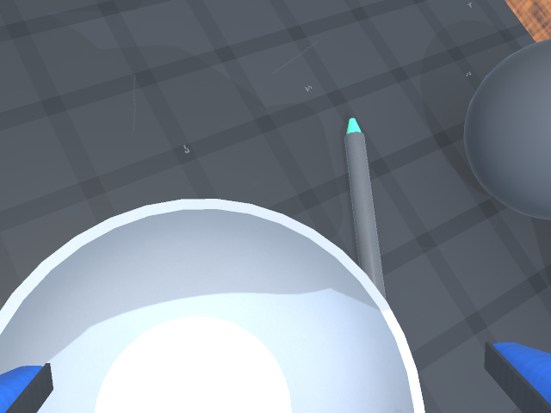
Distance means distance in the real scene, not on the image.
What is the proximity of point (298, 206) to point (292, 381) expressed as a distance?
63 millimetres

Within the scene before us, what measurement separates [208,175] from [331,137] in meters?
0.053

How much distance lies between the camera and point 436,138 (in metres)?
0.222

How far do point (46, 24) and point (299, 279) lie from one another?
0.135m

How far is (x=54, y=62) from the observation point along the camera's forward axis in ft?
0.629

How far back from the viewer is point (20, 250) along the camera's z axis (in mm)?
165

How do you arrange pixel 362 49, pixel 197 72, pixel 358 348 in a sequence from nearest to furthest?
pixel 358 348, pixel 197 72, pixel 362 49

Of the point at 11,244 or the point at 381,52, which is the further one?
the point at 381,52

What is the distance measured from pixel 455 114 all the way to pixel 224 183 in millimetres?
110

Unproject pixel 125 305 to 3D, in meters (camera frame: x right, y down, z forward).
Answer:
(-0.044, 0.029, 0.155)

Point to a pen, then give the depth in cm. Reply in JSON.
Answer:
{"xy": [363, 206], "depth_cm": 19.2}

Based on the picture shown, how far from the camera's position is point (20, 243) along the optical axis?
0.543 feet

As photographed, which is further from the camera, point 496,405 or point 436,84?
point 436,84

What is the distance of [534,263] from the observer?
210 mm

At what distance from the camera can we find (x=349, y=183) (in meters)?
0.203

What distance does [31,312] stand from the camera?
0.421 ft

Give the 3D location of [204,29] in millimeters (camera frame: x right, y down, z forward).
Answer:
(-29, -72, 213)

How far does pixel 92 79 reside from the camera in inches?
7.59
